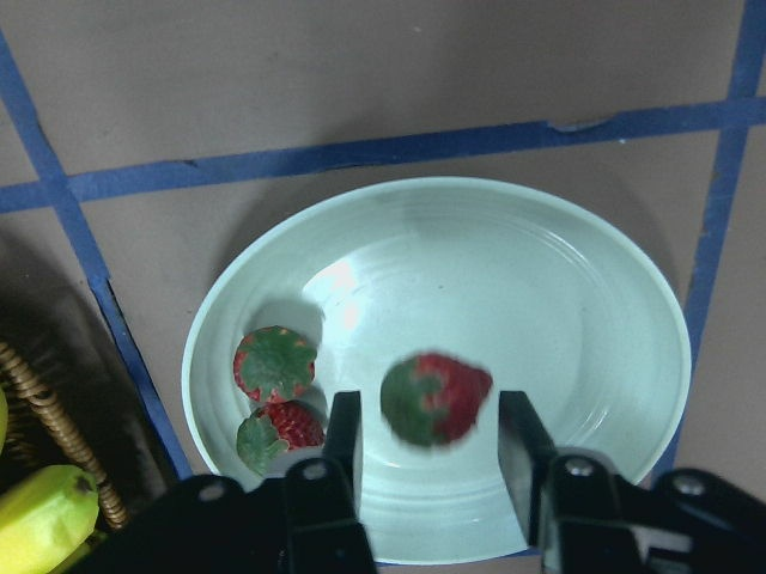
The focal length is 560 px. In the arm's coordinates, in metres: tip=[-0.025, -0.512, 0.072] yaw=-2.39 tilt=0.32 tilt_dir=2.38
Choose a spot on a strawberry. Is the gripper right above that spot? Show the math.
Strawberry: at (435, 394)
Where the gripper would land: (432, 421)
Gap right in the image ≈ 0.000 m
Gap up in the image ≈ 0.008 m
Image right, in the arm's axes = (cos(yaw), sin(yaw)) = (cos(-2.39), sin(-2.39)) = (-0.731, -0.683)
Image up, in the arm's axes = (-sin(yaw), cos(yaw)) = (0.683, -0.731)
Move = gap right × image right + gap up × image up = 0.000 × (-0.731, -0.683) + 0.008 × (0.683, -0.731) = (0.005, -0.006) m
New position = tip + move = (-0.025, -0.512) + (0.005, -0.006) = (-0.020, -0.518) m
Length of the move = √(0.005² + (-0.006)²) = 0.008 m
Lined up (within 0.02 m)? 0.008 < 0.02, so yes
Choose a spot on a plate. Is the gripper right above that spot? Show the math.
Plate: at (498, 275)
Where the gripper would land: (432, 421)
Gap right in the image ≈ 0.029 m
Gap up in the image ≈ 0.010 m
Image right, in the arm's axes = (cos(yaw), sin(yaw)) = (cos(-2.39), sin(-2.39)) = (-0.731, -0.683)
Image up, in the arm's axes = (-sin(yaw), cos(yaw)) = (0.683, -0.731)
Move = gap right × image right + gap up × image up = 0.029 × (-0.731, -0.683) + 0.010 × (0.683, -0.731) = (-0.014, -0.027) m
New position = tip + move = (-0.025, -0.512) + (-0.014, -0.027) = (-0.039, -0.539) m
Length of the move = √((-0.014)² + (-0.027)²) = 0.030 m
Lined up (within 0.02 m)? 0.030 ≥ 0.02, so no
